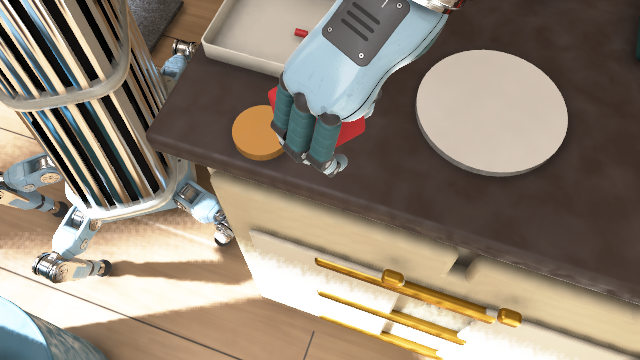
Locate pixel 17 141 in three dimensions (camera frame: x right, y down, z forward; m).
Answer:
(-0.951, -0.121, 1.607)

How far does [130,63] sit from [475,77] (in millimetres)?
674

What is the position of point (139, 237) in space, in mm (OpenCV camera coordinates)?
(-513, 163, 1452)

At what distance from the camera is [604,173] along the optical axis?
586 millimetres

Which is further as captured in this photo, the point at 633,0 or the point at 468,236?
the point at 633,0

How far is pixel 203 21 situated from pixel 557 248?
5.200 feet

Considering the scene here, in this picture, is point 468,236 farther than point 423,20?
Yes

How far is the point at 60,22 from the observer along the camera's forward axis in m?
0.825

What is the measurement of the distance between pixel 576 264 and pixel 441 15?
383 mm

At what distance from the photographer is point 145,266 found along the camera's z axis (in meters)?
1.412

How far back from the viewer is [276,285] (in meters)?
1.025

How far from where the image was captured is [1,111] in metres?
1.661

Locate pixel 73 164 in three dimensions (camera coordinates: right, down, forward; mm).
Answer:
(-504, -32, 1046)

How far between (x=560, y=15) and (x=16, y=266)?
1.451 m

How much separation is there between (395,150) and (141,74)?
0.696 meters

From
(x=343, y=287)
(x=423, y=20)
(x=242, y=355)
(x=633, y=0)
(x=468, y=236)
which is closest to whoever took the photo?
(x=423, y=20)

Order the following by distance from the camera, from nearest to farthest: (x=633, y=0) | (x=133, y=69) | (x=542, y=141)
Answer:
(x=542, y=141), (x=633, y=0), (x=133, y=69)

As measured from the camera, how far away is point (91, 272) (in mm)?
1306

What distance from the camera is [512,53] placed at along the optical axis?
2.197 feet

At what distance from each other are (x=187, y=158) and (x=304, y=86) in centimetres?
37.9

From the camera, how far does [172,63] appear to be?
4.654 ft

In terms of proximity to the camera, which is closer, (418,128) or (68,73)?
(418,128)

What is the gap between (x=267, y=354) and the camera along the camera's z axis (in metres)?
1.300
